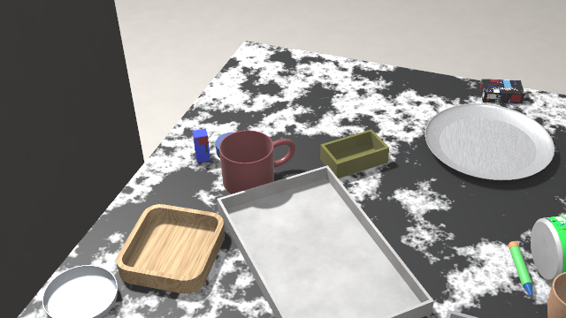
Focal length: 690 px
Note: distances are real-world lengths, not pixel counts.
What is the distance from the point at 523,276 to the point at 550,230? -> roughly 0.075 m
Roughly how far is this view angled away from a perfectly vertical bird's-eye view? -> roughly 51°
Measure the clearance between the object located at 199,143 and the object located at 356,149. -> roughly 0.181 m
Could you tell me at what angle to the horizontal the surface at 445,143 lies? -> roughly 0°
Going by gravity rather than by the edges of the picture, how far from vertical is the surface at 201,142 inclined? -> roughly 0°
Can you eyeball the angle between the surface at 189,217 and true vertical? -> roughly 0°
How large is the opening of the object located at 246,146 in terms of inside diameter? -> roughly 0.080 m
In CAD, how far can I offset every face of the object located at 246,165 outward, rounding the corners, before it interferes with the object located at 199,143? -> roughly 0.041 m
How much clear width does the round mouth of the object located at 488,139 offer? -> roughly 0.207 m
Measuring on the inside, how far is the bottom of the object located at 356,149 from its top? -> roughly 0.026 m
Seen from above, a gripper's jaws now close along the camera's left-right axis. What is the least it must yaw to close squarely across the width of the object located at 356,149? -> roughly 66°
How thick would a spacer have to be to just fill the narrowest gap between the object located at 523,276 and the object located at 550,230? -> roughly 0.013 m
